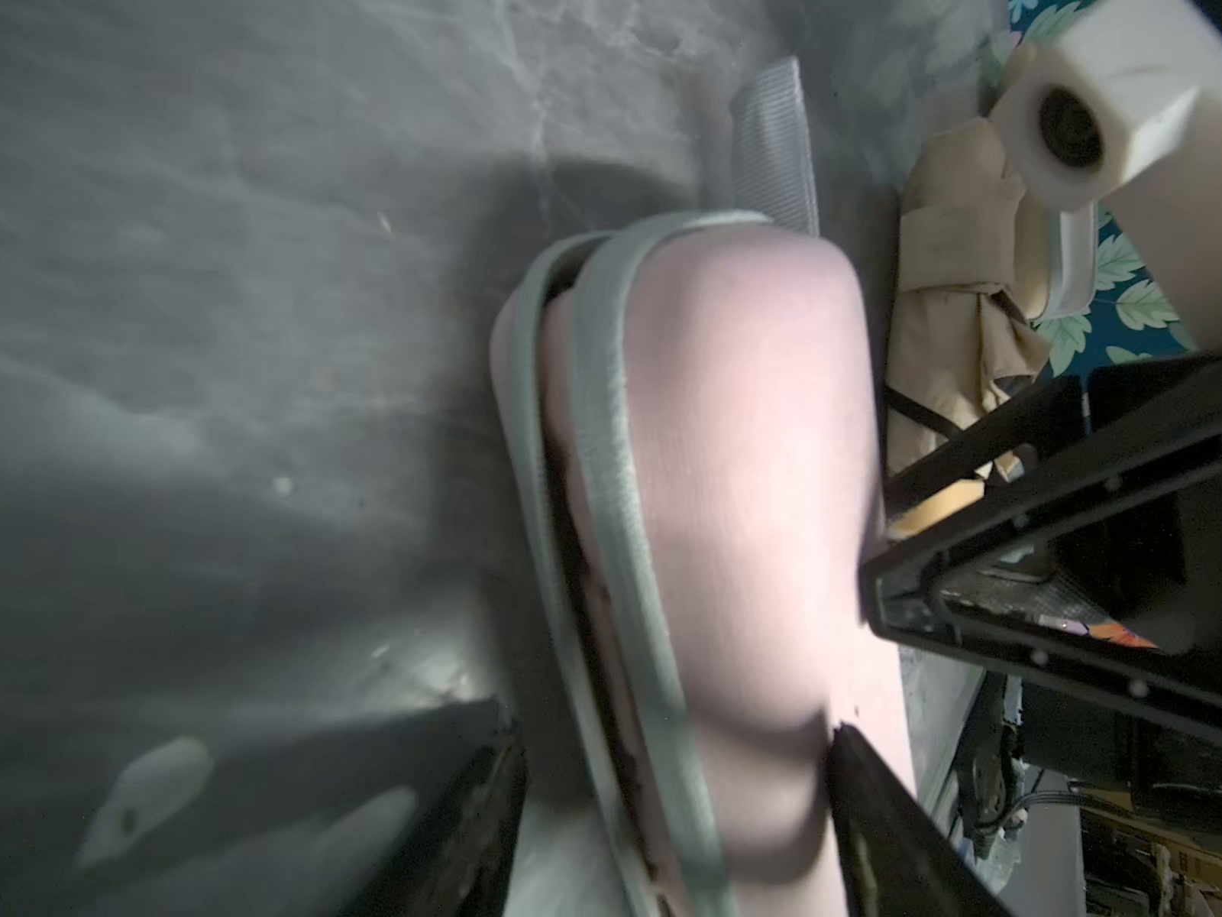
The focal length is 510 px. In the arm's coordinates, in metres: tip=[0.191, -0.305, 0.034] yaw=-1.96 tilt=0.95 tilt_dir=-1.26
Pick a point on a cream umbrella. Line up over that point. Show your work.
Cream umbrella: at (957, 318)
Going straight down, the gripper lands at: (683, 751)
Error right in the image ≈ 0.153 m
Error up in the image ≈ 0.115 m
Image right, in the arm's axes = (cos(yaw), sin(yaw)) = (cos(-1.96), sin(-1.96)) = (-0.379, -0.925)
Image up, in the arm's axes = (-sin(yaw), cos(yaw)) = (0.925, -0.379)
Move = error right × image right + error up × image up = 0.153 × (-0.379, -0.925) + 0.115 × (0.925, -0.379) = (0.048, -0.185) m
Goal = tip + move = (0.191, -0.305) + (0.048, -0.185) = (0.239, -0.490) m
Distance to move = √(0.048² + (-0.185)²) = 0.191 m
Lined up to begin with (within 0.02 m)? 0.191 ≥ 0.02, so no
